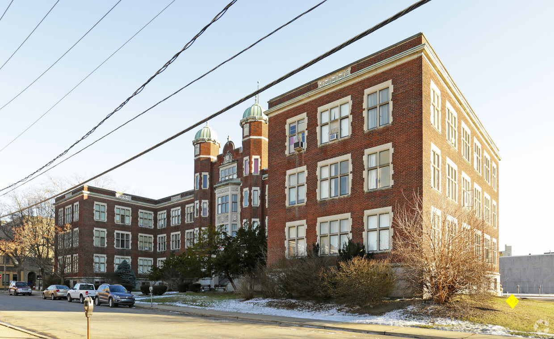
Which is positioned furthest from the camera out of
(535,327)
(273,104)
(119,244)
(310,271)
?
(119,244)

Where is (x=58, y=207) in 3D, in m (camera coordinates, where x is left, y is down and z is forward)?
(29.78, 5.15, 67.12)

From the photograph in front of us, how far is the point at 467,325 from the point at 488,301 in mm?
4248

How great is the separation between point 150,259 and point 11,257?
60.2 feet

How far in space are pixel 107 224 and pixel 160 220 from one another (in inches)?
311

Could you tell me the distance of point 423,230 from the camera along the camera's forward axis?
2286 cm

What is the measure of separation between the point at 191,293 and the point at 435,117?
25.9m

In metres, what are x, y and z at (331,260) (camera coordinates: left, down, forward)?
(-3.03, 5.10, 27.44)

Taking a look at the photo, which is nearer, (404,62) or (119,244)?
(404,62)

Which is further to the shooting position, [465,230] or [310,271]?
[310,271]

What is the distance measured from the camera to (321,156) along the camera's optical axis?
1236 inches

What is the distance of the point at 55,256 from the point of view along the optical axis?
6378 cm

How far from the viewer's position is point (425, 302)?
22.4 meters

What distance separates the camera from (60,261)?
6450 centimetres

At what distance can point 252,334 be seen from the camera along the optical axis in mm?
16188

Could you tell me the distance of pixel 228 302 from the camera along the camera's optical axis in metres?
30.7

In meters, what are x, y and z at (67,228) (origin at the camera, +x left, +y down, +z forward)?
(25.82, 7.25, 60.69)

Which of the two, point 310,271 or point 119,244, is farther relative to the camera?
point 119,244

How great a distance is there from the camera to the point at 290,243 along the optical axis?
107 feet

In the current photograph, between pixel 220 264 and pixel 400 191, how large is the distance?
17.0 m

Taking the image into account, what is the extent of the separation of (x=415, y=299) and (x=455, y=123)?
1413cm

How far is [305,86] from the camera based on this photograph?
33188 mm

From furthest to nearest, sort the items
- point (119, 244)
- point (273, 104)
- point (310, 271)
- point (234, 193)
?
point (119, 244) > point (234, 193) > point (273, 104) > point (310, 271)
